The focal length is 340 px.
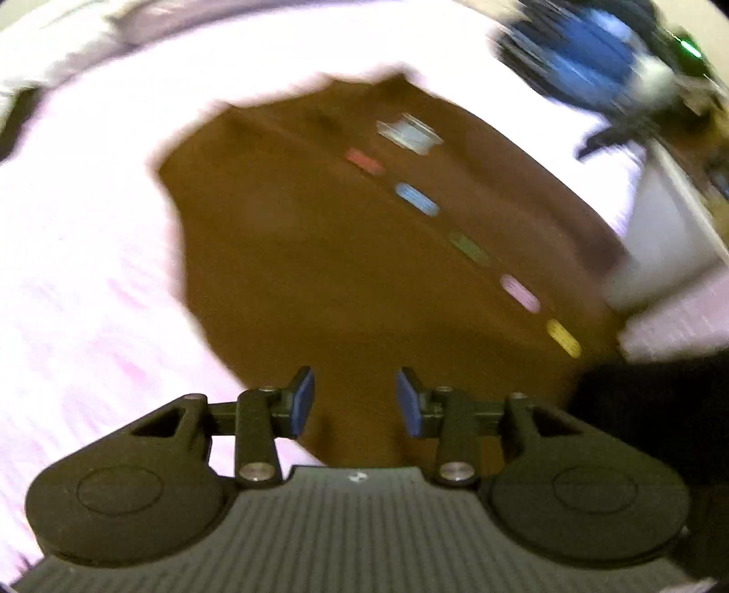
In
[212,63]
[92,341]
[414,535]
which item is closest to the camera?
[414,535]

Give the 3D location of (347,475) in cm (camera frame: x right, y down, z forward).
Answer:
(-0.2, 3.7, 6.2)

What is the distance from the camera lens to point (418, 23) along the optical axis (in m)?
0.627

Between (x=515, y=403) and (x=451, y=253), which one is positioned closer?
(x=515, y=403)

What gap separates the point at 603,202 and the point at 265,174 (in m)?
0.525

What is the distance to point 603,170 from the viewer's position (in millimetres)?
491

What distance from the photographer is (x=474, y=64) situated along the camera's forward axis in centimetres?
56.4

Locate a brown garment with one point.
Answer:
(319, 274)

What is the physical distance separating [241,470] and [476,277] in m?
0.304

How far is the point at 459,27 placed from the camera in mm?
675

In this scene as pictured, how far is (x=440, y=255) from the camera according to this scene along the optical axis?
0.327 meters

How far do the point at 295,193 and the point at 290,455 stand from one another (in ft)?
0.818

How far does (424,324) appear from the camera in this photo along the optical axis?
0.295 meters

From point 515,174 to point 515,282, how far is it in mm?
173

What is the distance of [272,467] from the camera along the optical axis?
0.063 metres

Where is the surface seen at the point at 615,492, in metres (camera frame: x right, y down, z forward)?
(0.051, 0.039, 0.043)

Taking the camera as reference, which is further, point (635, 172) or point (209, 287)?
point (635, 172)

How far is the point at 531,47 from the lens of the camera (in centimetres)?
50.2
